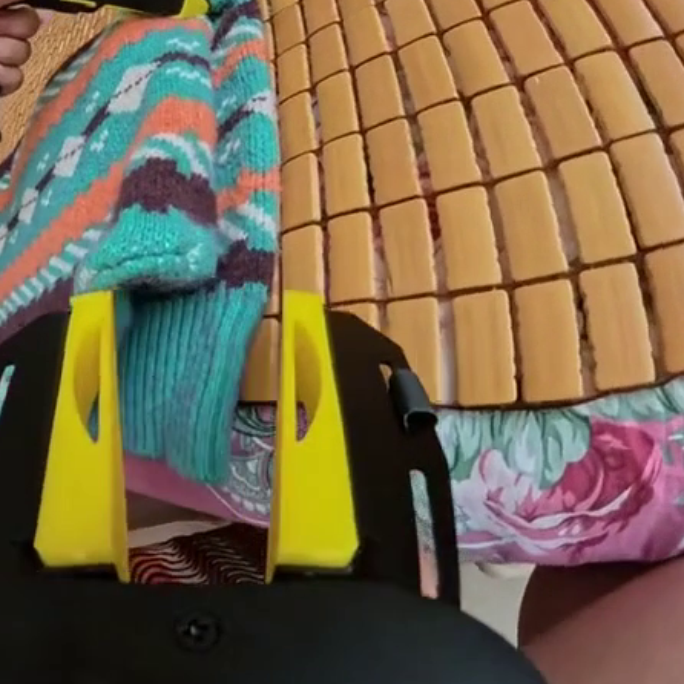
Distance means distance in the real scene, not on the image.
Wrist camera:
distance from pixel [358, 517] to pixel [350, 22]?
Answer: ~25.3 centimetres
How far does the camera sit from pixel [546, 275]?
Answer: ~15.6 centimetres
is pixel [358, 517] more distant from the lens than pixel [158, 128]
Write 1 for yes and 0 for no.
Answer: 0
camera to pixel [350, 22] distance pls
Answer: ~21.1 centimetres
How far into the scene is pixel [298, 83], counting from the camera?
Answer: ~22.4 centimetres
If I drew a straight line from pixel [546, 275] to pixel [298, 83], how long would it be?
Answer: ~17.3 centimetres
